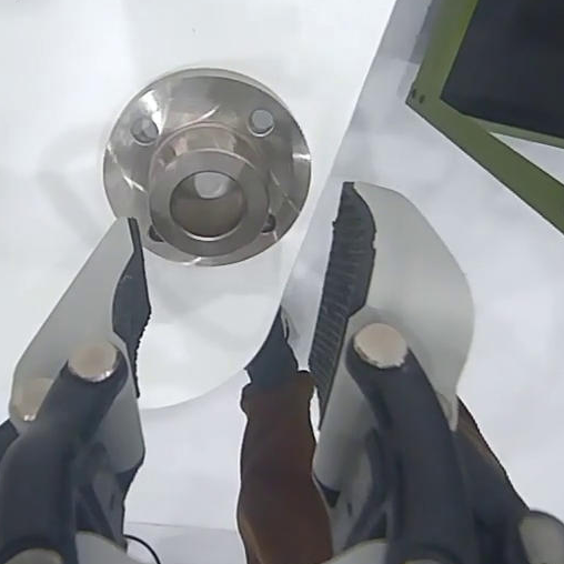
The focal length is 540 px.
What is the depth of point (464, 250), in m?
0.934
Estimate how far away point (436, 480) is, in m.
0.069
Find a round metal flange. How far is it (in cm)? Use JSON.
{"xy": [205, 155], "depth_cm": 13.6}
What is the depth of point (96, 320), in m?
0.098
